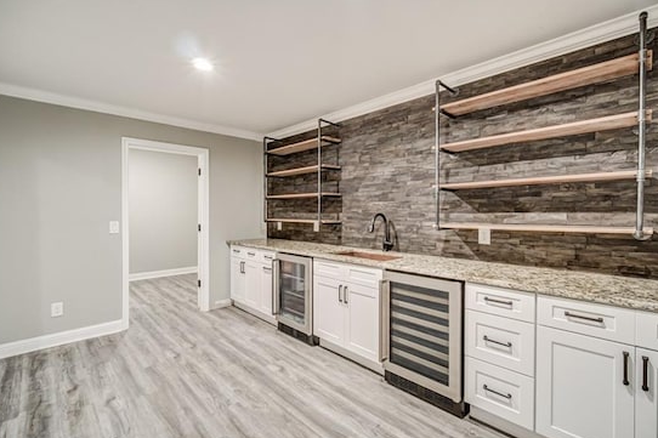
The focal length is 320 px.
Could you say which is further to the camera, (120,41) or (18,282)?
(18,282)

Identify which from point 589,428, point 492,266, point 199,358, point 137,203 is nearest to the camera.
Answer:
point 589,428

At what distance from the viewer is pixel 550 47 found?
7.22 feet

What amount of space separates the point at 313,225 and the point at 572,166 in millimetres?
2777

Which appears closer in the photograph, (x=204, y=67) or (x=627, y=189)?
(x=627, y=189)

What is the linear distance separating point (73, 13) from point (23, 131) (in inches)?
74.8

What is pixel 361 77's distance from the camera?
9.25ft

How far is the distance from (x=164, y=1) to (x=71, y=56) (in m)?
1.19

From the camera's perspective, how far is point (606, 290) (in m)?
1.64

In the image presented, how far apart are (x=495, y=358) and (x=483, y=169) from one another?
1423 mm

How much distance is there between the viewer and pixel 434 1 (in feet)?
5.90

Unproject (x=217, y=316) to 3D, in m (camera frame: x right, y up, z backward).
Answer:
(-1.42, -1.24, -4.14)

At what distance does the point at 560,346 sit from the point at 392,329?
1.10 meters

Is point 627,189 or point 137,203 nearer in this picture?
point 627,189

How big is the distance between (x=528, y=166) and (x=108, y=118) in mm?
4155

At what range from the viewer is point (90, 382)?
259cm

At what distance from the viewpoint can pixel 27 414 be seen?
7.17 feet

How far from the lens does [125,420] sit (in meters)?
2.12

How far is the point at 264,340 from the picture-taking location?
11.1 feet

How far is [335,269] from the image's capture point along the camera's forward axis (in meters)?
2.94

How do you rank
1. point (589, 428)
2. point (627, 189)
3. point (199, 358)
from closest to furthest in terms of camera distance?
1. point (589, 428)
2. point (627, 189)
3. point (199, 358)

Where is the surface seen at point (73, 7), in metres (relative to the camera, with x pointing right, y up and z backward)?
(-1.46, 1.21, -1.86)

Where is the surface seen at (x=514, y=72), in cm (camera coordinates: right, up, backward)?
(141, 112, -243)
